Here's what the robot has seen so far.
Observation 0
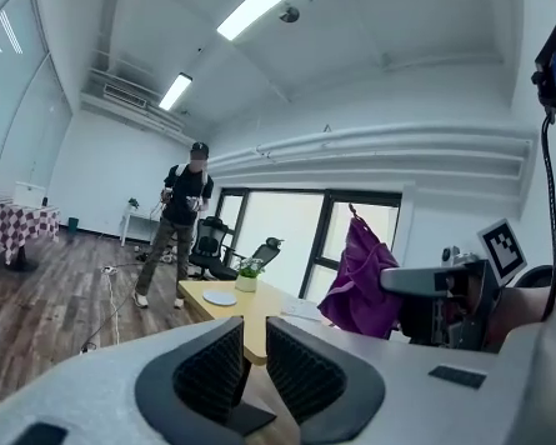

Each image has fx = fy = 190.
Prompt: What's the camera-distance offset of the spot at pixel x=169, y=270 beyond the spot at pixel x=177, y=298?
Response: around 0.97 m

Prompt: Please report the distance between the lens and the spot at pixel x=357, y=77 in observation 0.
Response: around 2.02 m

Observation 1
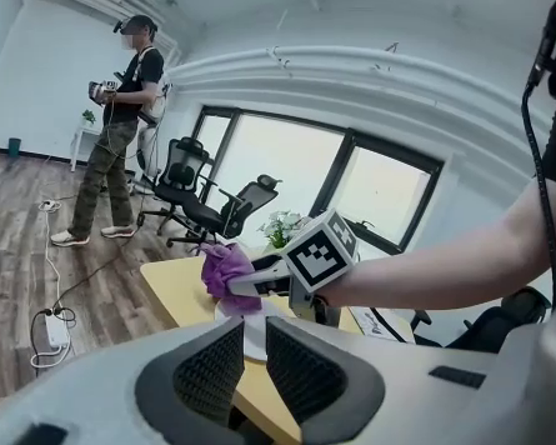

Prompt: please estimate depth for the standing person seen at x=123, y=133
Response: around 0.96 m

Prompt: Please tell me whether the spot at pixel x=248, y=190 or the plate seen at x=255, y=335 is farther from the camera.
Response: the spot at pixel x=248, y=190

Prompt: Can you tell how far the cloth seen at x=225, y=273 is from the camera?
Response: around 0.29 m

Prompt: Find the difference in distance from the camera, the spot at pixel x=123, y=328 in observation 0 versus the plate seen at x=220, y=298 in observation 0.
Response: around 0.38 m

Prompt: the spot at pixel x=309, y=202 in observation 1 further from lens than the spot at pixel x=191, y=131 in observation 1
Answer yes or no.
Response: no

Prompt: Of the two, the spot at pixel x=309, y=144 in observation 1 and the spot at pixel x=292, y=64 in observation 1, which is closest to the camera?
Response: the spot at pixel x=292, y=64 in observation 1

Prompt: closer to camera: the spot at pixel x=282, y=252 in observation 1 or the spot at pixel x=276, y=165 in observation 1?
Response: the spot at pixel x=282, y=252 in observation 1

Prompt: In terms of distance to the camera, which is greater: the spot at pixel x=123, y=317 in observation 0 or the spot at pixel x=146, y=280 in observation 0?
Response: the spot at pixel x=146, y=280 in observation 0

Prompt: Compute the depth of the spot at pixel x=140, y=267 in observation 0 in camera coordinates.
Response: around 2.55 m

